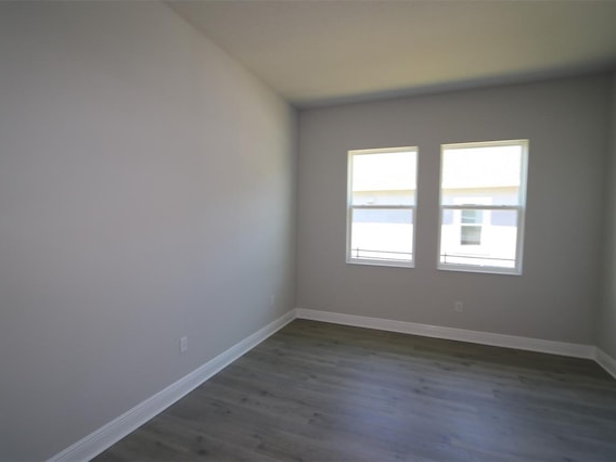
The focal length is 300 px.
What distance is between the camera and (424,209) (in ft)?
11.5

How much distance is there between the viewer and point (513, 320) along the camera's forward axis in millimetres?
3203

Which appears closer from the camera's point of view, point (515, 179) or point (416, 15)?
point (416, 15)

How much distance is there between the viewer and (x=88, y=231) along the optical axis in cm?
164

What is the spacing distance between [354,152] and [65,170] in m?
3.07

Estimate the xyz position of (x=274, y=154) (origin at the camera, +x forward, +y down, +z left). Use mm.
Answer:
(3495, -903, 388)

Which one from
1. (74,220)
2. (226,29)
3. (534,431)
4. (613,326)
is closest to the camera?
(74,220)

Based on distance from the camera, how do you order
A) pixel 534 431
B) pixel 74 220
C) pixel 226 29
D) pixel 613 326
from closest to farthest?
pixel 74 220, pixel 534 431, pixel 226 29, pixel 613 326

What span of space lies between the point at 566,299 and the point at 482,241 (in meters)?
0.96

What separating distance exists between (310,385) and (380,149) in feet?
9.09

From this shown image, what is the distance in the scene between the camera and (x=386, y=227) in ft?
12.5

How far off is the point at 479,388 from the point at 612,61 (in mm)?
3100

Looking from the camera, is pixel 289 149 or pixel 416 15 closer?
pixel 416 15

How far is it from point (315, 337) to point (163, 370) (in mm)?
1732

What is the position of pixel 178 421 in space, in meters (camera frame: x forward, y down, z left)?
(2.01, 1.29, 0.88)

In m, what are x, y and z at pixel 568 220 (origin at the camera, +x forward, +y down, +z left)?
(3.00, -0.10, -2.67)

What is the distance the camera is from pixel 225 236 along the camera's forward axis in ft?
8.93

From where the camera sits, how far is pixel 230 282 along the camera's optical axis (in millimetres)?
2817

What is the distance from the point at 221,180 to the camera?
2649 mm

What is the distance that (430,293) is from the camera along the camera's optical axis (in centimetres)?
352

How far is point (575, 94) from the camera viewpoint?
2920 mm

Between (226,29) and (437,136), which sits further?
(437,136)

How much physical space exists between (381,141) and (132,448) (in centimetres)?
364
